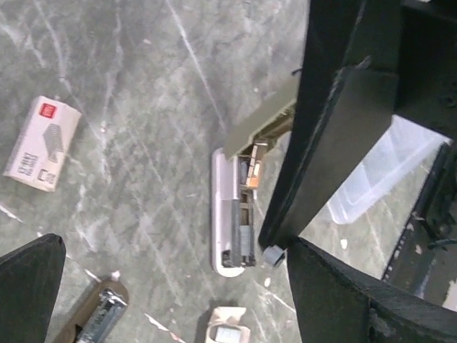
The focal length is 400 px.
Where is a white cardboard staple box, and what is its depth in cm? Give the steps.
Position in the image: (40, 149)
Opposite edges: (27, 185), (57, 101)
Span in the image = √((57 - 27)² + (185 - 101)²) = 89 px
Physical span ≈ 5.6 cm
Distance from the camera = focal length × physical span / span in the image = 400 × 5.6 / 89 = 25.2 cm
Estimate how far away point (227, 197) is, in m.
0.316
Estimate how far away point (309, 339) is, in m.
0.121
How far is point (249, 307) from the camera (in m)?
0.345
